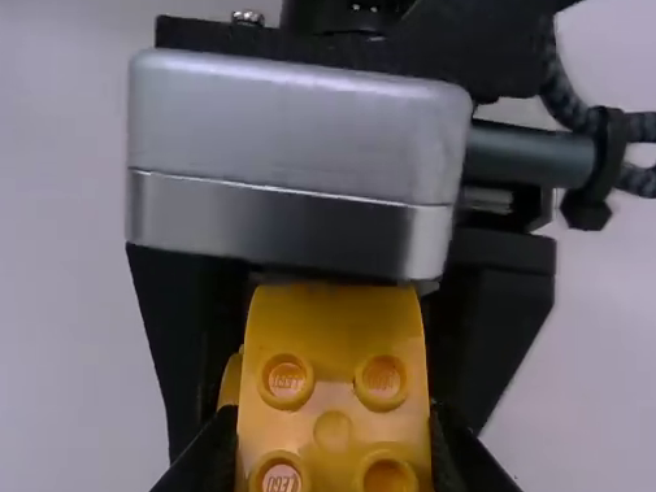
Q: distance between the spot at (95, 199) and the spot at (347, 369), in centimetres? No need to be exact.
Taking depth into account, the spot at (95, 199) and the spot at (347, 369) are 15 cm apart.
Pick the farther one: the spot at (641, 220) or the spot at (242, 416).
Of the spot at (641, 220) and the spot at (242, 416), the more distant from the viewpoint is the spot at (641, 220).
Give the depth of the spot at (95, 199) relative to the camera. Report lengths in centimetres. No need to be exact.
In this image, the depth of the spot at (95, 199) is roughly 20 cm.
Taking depth into account, what's the distance between the spot at (242, 416) and the spot at (494, 475), in centimetres? No need to be exact.
Measured point to point, the spot at (242, 416) and the spot at (494, 475) are 4 cm apart.
Does the spot at (253, 123) appear closer to the camera than the spot at (204, 431) in this picture? Answer yes or no.
yes
What's the depth of the spot at (347, 369) in this frame, in centimetres? No need to be exact.
Seen from the camera, the spot at (347, 369) lies at a depth of 9 cm.
From this vantage point, how far off is the spot at (494, 475), in centimetres? No need to be exact.
The spot at (494, 475) appears at a camera distance of 7 cm.
